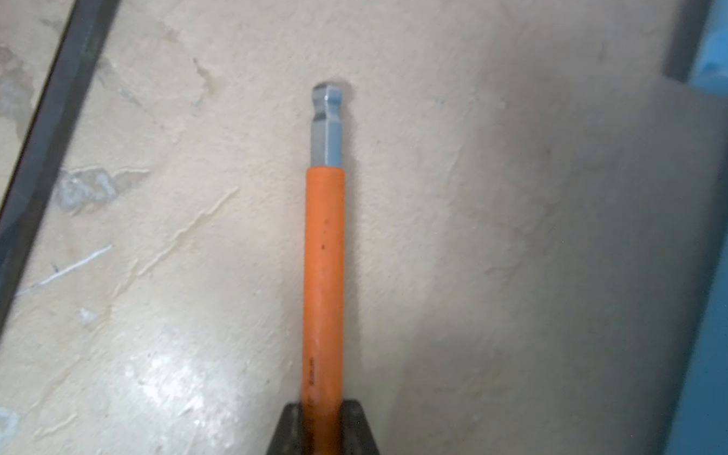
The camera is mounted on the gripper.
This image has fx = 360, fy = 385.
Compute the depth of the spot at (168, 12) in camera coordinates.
roughly 4.0 inches

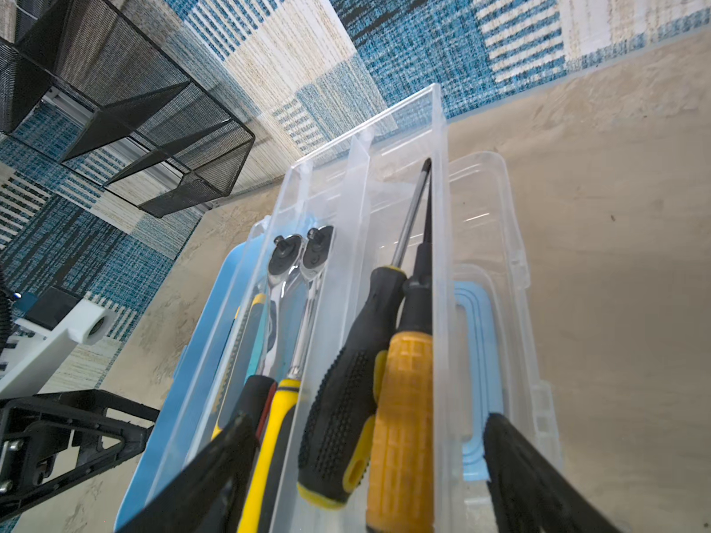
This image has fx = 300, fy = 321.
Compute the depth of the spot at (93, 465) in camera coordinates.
roughly 8.6 inches

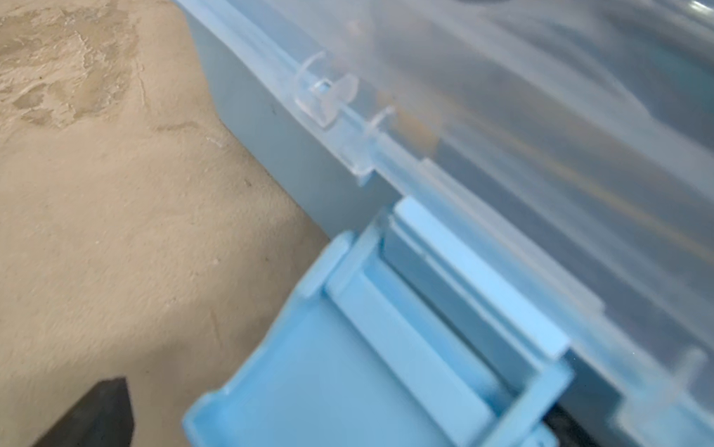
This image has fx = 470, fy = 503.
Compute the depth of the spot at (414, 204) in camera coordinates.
roughly 3.3 inches

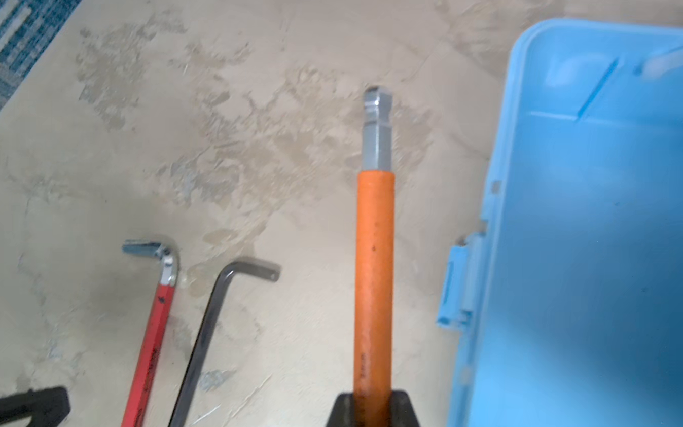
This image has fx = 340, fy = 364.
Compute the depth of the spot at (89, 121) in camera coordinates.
roughly 14.0 inches

